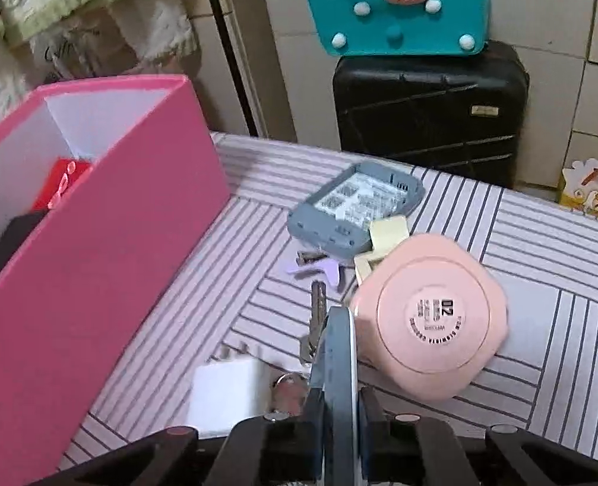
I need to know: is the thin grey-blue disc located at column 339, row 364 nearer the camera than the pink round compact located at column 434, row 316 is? yes
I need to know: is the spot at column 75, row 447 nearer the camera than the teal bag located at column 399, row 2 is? yes
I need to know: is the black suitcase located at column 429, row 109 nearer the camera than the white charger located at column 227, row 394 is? no
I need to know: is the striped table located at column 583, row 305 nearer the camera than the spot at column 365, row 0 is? yes
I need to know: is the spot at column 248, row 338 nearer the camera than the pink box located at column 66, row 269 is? no
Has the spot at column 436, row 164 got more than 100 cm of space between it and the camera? no
